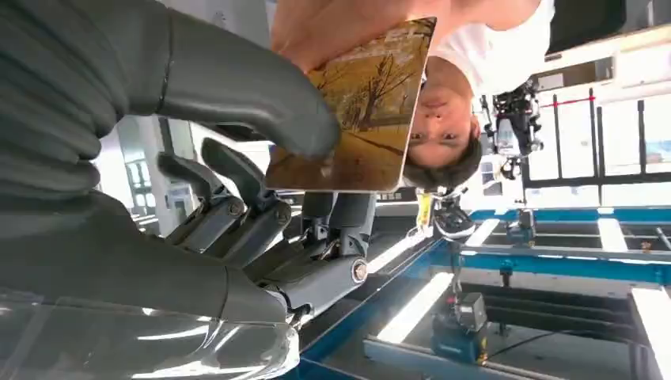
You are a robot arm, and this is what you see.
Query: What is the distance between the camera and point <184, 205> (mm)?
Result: Around 3852 mm
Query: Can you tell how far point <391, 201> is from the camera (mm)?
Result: Around 9224 mm
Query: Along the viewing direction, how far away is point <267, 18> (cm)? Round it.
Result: Around 152 cm
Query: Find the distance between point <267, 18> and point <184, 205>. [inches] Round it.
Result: Around 113 in
